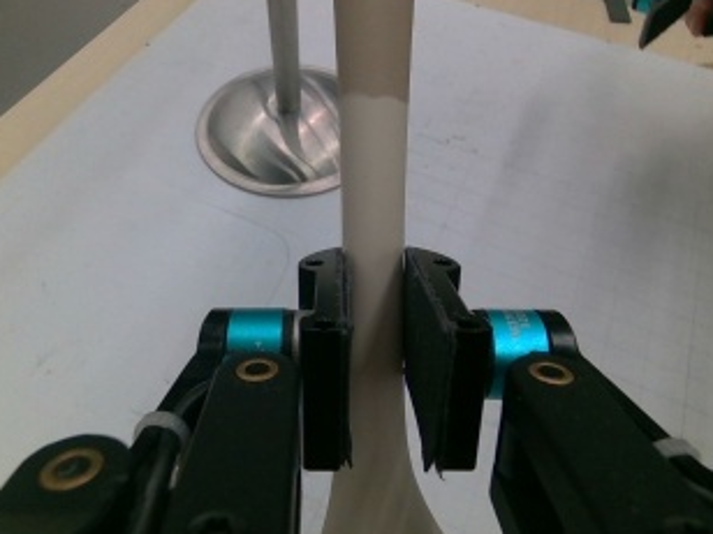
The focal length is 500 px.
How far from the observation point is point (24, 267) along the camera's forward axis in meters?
0.319

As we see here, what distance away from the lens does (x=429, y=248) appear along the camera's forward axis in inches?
13.62

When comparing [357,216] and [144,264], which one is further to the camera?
[144,264]

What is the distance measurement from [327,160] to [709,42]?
0.401 meters

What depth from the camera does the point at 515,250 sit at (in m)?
0.349

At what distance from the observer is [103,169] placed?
0.366 meters

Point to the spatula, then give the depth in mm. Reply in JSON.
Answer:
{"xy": [373, 165], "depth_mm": 94}

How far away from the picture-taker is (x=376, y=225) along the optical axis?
0.316ft

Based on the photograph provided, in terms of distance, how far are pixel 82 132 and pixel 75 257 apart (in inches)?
4.75

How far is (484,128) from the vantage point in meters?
0.411

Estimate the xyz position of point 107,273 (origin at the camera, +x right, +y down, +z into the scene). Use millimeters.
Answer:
(-164, 5, 320)

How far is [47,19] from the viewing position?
4.886ft

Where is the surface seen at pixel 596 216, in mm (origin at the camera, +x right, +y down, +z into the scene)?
(171, -36, 369)

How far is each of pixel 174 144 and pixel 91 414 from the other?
211mm

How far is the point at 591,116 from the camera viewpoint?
425mm

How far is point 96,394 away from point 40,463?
0.845ft

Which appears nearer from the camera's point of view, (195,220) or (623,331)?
(623,331)

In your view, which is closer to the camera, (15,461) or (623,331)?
(15,461)
